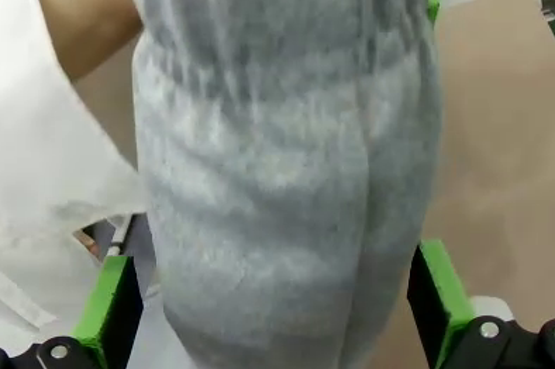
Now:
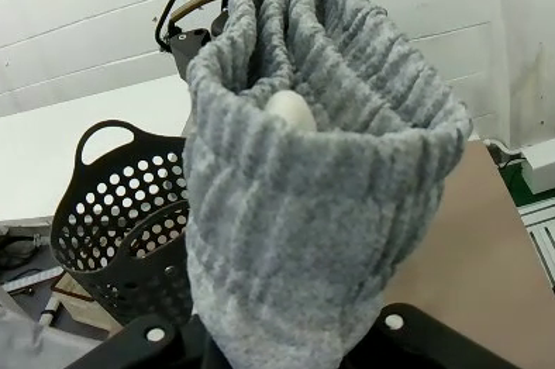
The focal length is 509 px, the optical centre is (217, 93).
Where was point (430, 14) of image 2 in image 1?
out of view
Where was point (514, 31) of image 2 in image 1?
out of view
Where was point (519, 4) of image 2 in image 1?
out of view
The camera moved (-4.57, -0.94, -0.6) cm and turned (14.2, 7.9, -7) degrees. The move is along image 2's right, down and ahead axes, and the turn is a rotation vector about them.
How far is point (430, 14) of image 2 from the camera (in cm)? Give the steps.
In image 1: out of view, so can't triangulate
Depth ≈ 165.6 cm
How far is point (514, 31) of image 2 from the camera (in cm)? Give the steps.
In image 1: out of view, so can't triangulate
Depth ≈ 161.1 cm
